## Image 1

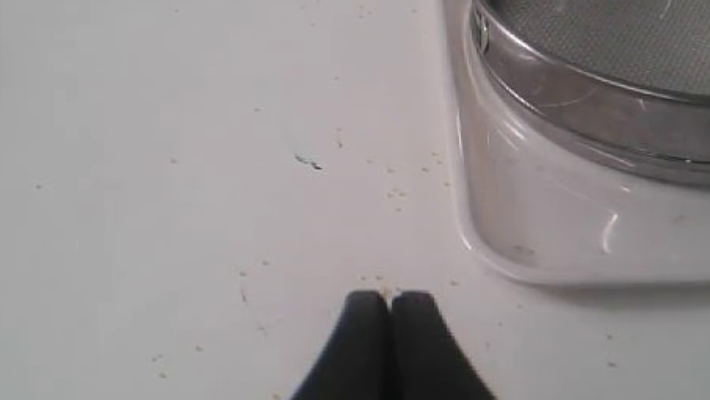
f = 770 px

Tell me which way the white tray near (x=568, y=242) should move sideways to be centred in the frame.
Left
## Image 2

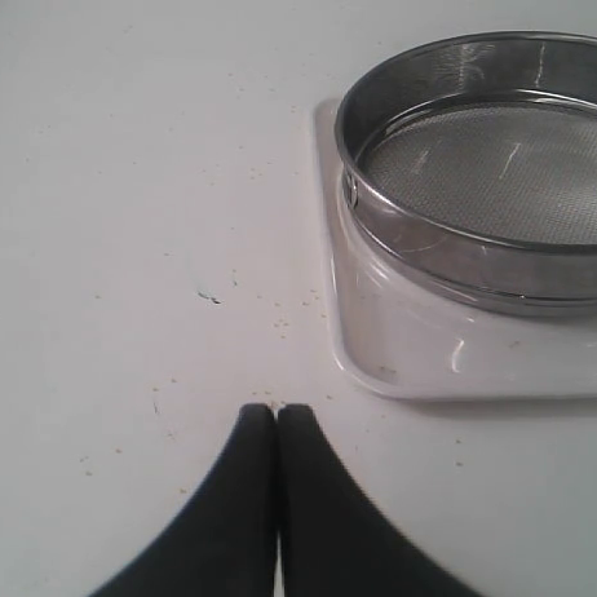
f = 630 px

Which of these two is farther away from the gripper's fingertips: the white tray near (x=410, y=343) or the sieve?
The sieve
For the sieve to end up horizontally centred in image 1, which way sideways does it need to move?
Left
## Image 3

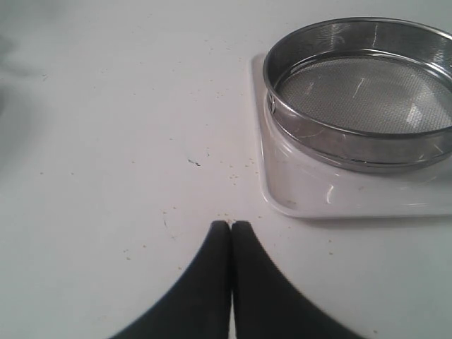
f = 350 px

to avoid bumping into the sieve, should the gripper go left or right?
Left
